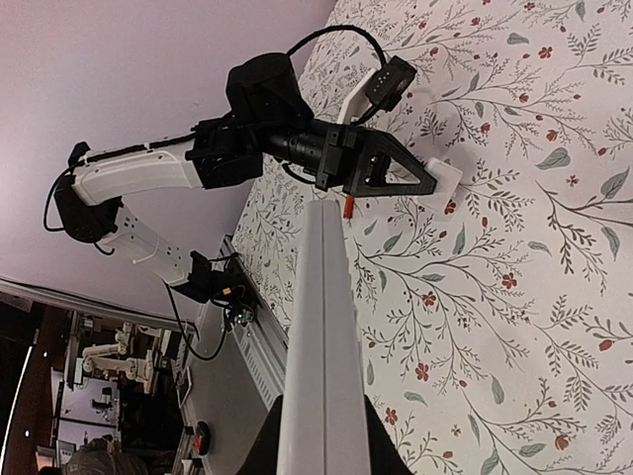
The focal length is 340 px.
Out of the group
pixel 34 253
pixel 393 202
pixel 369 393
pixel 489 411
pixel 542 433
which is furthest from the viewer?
pixel 34 253

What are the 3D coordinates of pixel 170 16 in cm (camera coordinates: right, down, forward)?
(-34.2, -50.9, 61.7)

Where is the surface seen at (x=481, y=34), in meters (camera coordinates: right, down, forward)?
(0.201, -0.249, 0.332)

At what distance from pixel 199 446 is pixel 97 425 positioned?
135.79 inches

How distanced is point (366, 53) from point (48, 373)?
5.058 meters

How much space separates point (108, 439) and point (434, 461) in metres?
3.920

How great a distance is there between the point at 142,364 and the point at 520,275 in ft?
4.986

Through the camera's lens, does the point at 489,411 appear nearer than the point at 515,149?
Yes

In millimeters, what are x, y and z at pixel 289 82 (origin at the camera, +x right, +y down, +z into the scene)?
(-28, -148, 303)

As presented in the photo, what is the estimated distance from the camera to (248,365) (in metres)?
0.600

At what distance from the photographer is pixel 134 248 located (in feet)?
1.619

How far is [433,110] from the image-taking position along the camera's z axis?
0.379m

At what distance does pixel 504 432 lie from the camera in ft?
0.707

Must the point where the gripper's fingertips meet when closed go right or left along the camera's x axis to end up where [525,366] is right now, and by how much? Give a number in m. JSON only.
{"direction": "right", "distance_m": 0.165}

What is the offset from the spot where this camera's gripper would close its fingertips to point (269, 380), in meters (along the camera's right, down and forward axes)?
(-0.083, 0.189, 0.435)

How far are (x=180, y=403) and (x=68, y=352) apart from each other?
402 millimetres

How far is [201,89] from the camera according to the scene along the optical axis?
719 mm

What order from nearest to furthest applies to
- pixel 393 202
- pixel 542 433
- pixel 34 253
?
pixel 542 433 < pixel 393 202 < pixel 34 253

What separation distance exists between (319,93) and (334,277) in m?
0.629

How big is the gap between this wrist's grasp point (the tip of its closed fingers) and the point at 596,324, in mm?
223

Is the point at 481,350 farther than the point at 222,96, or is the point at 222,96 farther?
the point at 222,96

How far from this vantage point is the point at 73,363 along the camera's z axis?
0.836m

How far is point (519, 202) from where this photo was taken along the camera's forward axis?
0.864 feet

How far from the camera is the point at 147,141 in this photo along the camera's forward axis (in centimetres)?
70.4

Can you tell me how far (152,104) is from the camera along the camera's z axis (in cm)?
68.0

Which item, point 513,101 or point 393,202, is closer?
point 513,101

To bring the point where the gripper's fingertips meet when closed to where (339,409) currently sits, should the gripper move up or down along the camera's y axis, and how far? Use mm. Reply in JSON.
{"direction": "up", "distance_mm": 20}
